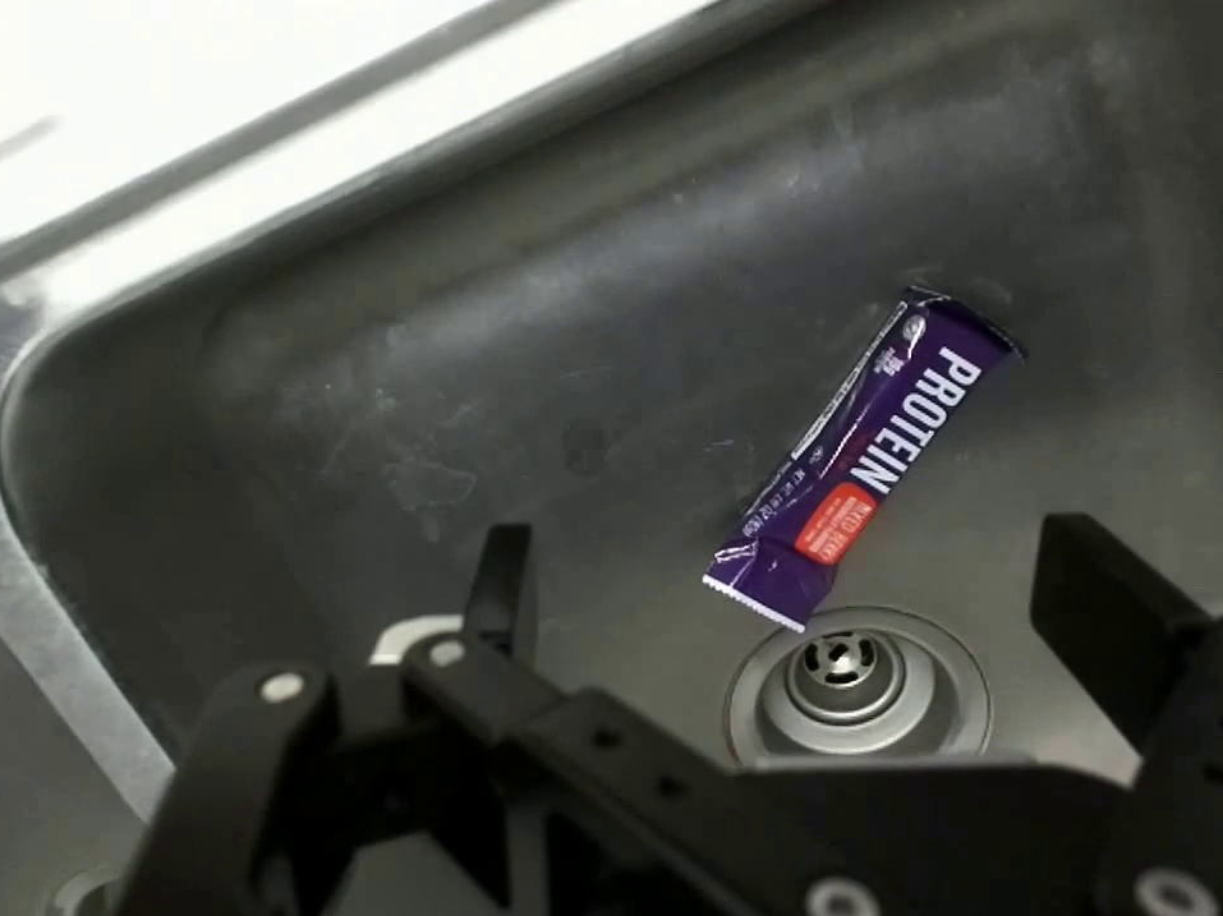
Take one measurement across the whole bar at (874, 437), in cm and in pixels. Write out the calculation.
Actual size ≈ 13.8 cm
Edge pixels: (747, 604), (973, 310)
Apparent size = sqrt((973 - 747)^2 + (604 - 310)^2) = 371 px
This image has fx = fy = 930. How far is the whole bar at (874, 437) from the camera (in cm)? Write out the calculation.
Depth = focal length * actual size / apparent size = 930 * 13.8 / 371 = 34.6 cm
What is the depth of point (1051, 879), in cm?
8.0
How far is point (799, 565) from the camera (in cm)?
36.2
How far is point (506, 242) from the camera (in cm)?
33.9
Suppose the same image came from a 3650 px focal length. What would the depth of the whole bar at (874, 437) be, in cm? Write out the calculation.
Depth = focal length * actual size / apparent size = 3650 * 13.8 / 371 = 135.8 cm
